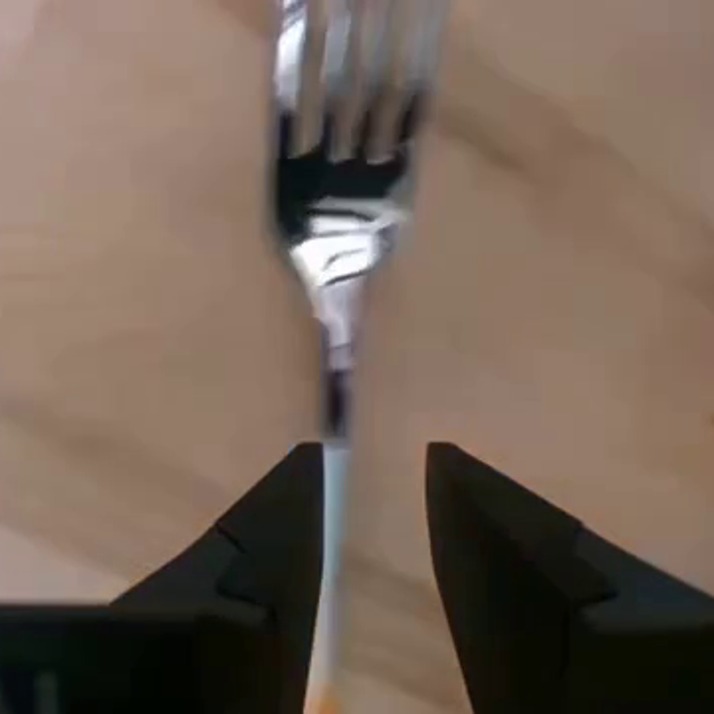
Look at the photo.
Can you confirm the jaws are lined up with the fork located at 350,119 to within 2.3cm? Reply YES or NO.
NO.
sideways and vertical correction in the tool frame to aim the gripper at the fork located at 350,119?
Left 0.5cm, then up 5.5cm.
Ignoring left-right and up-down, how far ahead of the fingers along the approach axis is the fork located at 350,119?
About 2.5cm.
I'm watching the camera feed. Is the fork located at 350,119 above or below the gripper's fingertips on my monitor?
Above.
